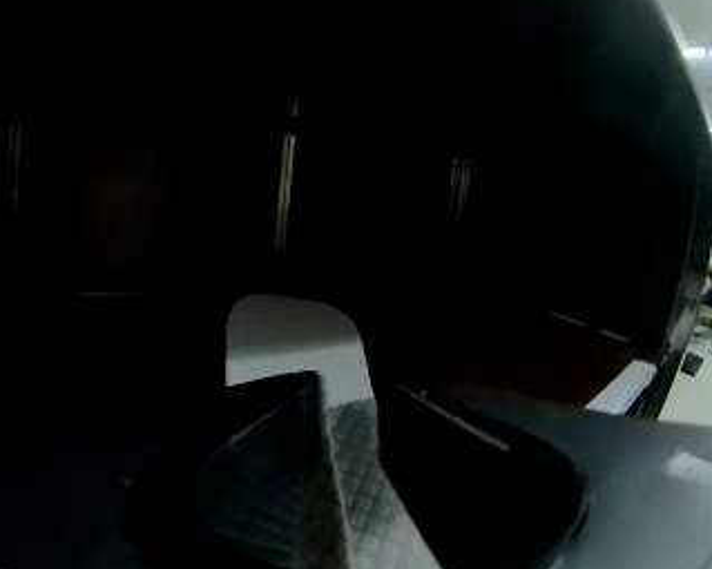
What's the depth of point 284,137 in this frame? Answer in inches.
16.6 inches
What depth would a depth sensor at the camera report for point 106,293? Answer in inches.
15.0 inches
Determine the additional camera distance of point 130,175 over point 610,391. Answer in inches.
2.5 inches
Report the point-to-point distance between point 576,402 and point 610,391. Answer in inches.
2.0 inches
